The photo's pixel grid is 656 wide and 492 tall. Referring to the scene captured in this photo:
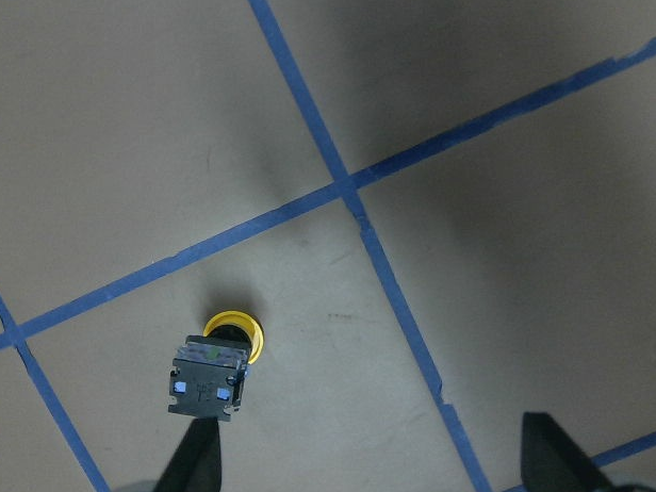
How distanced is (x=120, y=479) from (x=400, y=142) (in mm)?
279

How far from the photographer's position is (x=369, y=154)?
0.288m

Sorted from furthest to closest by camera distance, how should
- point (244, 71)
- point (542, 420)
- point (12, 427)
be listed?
point (12, 427), point (244, 71), point (542, 420)

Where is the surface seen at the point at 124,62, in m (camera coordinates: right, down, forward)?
(-0.116, -0.104, 0.280)

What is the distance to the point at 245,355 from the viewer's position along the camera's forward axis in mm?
257

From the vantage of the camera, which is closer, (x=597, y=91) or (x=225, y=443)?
(x=597, y=91)

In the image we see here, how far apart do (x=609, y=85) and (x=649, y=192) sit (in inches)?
2.66

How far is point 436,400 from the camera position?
312 millimetres

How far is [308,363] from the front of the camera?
308 millimetres

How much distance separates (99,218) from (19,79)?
0.295 ft

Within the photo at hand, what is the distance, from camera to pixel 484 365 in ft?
1.013

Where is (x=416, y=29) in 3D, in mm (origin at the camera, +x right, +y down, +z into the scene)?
(50, -122, 277)

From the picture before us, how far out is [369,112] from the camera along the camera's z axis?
0.284 m

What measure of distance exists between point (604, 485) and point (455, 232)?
0.644ft

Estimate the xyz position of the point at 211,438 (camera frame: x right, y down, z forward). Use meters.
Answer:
(-0.032, 0.053, 0.135)

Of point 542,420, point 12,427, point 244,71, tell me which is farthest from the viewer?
point 12,427

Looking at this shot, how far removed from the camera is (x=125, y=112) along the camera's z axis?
0.284 m

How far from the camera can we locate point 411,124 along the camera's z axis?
0.936ft

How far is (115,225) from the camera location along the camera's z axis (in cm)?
29.5

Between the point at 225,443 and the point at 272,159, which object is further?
the point at 225,443

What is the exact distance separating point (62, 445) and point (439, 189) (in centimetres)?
28.8

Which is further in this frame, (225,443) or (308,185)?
(225,443)

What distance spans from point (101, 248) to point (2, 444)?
0.148 meters
